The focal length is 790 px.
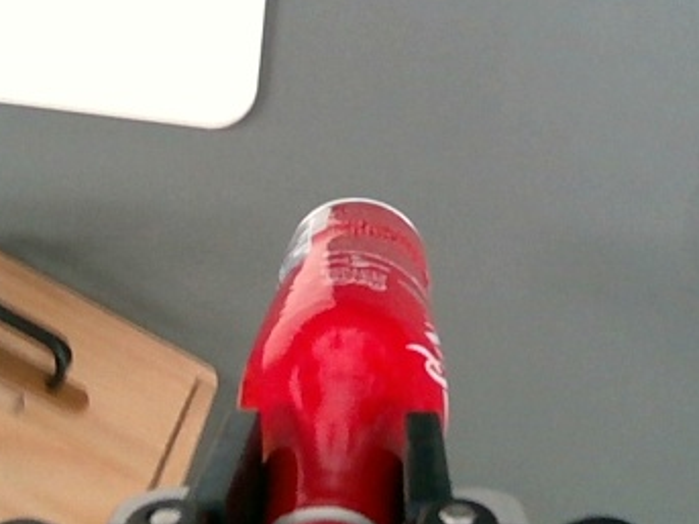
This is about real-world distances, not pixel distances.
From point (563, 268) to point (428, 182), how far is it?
0.428 ft

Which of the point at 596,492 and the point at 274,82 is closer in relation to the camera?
the point at 274,82

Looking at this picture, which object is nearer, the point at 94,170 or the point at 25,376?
the point at 25,376

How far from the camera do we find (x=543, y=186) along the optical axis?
1.985ft

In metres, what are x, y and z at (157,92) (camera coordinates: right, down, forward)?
(-0.142, -0.126, 0.577)

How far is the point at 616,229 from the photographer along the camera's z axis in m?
0.617

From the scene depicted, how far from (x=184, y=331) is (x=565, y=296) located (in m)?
0.308

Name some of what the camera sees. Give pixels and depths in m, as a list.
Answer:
- bottle [343, 347]: 0.180 m

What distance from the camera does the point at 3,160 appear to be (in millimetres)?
596

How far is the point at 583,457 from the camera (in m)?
0.686

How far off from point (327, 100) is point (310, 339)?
0.422 m

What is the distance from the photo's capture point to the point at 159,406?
0.568m

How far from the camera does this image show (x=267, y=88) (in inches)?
22.78

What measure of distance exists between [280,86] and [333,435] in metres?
0.453

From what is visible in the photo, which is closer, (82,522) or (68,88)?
(82,522)

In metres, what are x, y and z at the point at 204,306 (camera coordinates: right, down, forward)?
(-0.115, 0.034, 0.637)

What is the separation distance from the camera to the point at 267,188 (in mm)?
604

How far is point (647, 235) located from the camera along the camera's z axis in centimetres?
61.9
